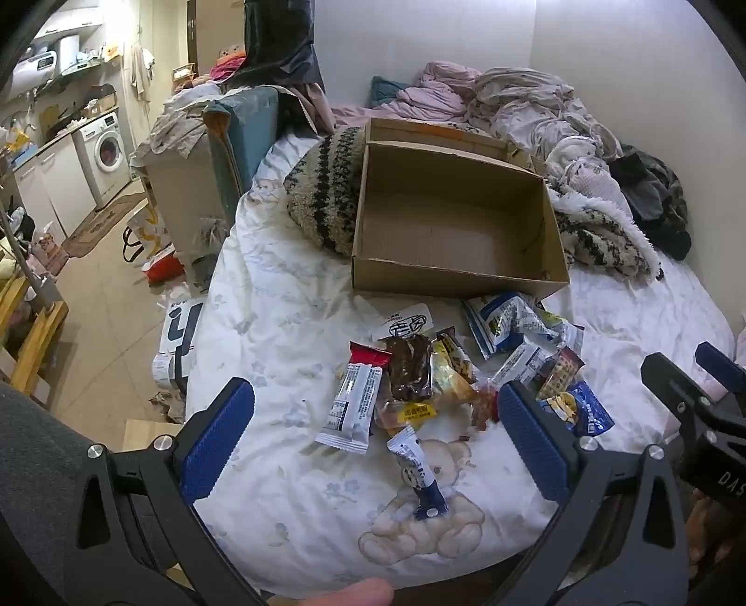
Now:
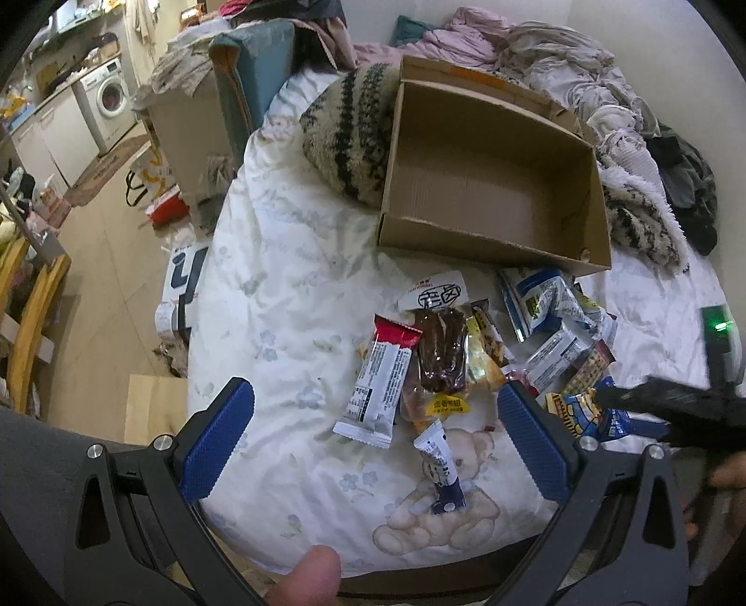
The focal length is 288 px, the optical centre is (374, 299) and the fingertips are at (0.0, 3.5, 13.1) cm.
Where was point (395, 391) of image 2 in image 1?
[368, 403]
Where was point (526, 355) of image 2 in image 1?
[494, 371]
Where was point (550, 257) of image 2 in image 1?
[507, 280]
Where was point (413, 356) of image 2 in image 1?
[384, 374]
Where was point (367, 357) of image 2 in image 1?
[343, 377]
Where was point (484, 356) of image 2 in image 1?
[450, 371]
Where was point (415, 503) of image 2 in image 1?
[397, 510]
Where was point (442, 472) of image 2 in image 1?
[418, 474]
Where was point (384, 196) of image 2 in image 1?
[354, 243]
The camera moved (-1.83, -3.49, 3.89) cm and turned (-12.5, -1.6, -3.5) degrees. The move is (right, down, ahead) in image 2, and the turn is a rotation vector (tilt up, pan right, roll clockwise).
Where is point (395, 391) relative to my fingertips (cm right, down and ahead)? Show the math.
In image 1: (368, 403)
Lens distortion: small
With the camera's turn undone = (368, 403) rotated by (12.5, 1.6, 3.5) degrees = (372, 336)
Shift in y = 336 - 391 = -55 px
Pixels from centre = 336 - 299 = 37 px
Depth = (focal length × move down - pixels from centre × move ahead) / shift = (288 × (-3.49) - 37 × 3.89) / (-55) = (-1005.12 - 143.93) / (-55) = -1149.05 / (-55) = 20.9 cm
Right of the camera ≈ 1.5 cm
Down from the camera ≈ 7.0 cm
From the fingertips = (right, down, depth) - fingertips = (1.5, 7.0, 20.9) - (0.0, 3.5, 13.1) = (1.5, 3.5, 7.8) cm
Between the fingers? no
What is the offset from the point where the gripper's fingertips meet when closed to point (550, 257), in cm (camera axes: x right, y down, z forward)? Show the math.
In image 1: (507, 280)
Lens distortion: too large to triangulate
Estimated depth ≈ 25.3 cm
Right of the camera ≈ 18.0 cm
Down from the camera ≈ -4.3 cm
From the fingertips = (right, down, depth) - fingertips = (18.0, -4.3, 25.3) - (0.0, 3.5, 13.1) = (18.0, -7.8, 12.2) cm
Between the fingers? no
